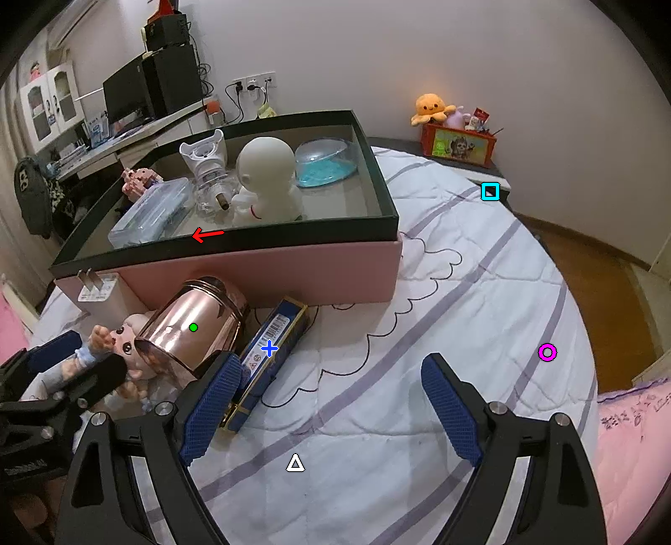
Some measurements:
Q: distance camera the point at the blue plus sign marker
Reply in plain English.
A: Estimated at 11.8 cm.
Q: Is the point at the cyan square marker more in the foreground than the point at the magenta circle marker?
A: Nope
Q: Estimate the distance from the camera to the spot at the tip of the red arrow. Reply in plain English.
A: Looks like 11.2 cm.
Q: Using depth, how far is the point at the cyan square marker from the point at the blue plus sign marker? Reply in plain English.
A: Best guess: 111.4 cm.
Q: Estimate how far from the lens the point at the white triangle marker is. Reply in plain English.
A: Somewhere near 9.8 cm.
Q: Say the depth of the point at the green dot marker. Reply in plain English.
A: Close to 10.5 cm.
